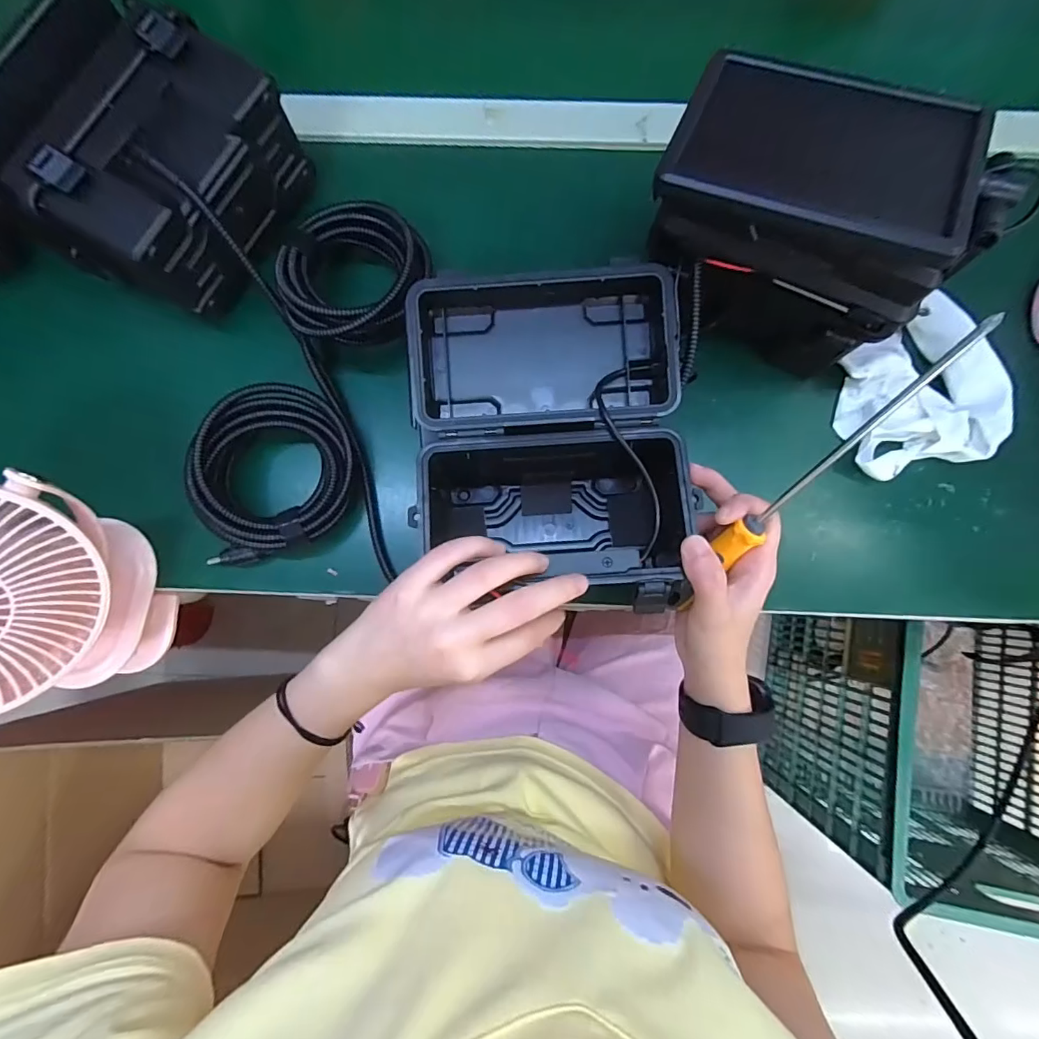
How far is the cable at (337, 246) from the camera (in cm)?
38.0
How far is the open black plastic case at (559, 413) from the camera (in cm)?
35.1
